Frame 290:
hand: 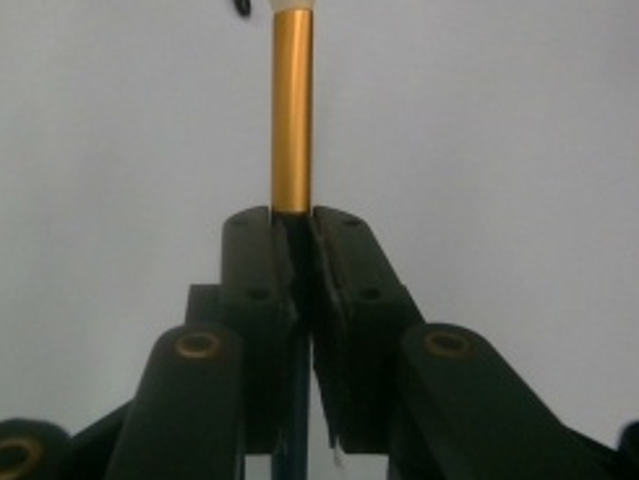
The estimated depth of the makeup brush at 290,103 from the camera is 0.09 metres.
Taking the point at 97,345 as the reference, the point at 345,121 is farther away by 0.05 metres.
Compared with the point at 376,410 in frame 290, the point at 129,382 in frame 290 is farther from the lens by 0.08 metres.
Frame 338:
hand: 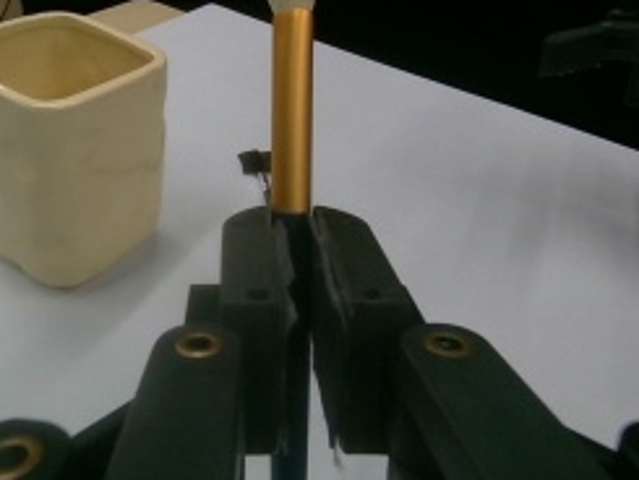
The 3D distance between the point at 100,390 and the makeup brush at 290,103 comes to 0.20 metres.
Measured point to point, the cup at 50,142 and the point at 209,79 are 0.29 metres apart.
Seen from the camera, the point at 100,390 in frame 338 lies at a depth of 0.24 metres.
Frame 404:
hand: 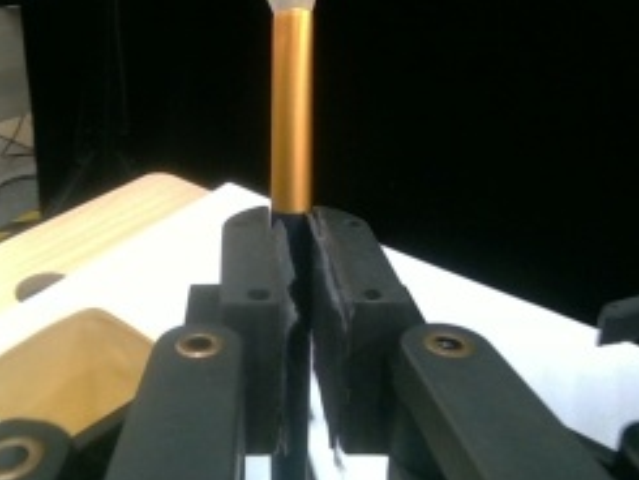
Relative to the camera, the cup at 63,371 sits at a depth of 0.26 metres.
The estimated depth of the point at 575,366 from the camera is 0.49 metres.
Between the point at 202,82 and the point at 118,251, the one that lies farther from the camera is the point at 202,82.
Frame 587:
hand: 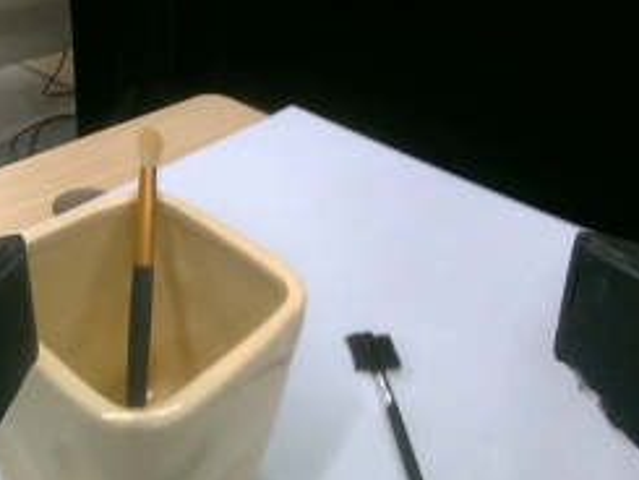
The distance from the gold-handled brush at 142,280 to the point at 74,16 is 1.23 metres.
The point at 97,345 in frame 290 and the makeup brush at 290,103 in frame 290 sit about 0.10 metres from each other.
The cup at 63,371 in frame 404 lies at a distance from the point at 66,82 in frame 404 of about 1.24 metres.
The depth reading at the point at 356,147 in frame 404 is 1.01 metres.
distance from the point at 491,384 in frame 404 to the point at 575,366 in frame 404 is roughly 0.47 metres
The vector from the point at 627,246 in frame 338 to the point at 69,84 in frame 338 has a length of 0.38 metres.
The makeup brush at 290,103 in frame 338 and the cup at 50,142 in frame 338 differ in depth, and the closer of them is the makeup brush.
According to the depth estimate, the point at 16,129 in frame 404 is 1.89 metres from the camera.
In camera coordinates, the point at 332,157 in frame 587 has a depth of 0.50 metres.
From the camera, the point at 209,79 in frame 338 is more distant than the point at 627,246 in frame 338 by 0.06 metres.
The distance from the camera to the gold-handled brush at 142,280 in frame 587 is 0.19 metres.
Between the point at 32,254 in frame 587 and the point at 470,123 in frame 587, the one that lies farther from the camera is the point at 470,123 in frame 587.
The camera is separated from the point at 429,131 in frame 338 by 0.49 metres.
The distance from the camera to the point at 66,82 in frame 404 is 1.31 metres.
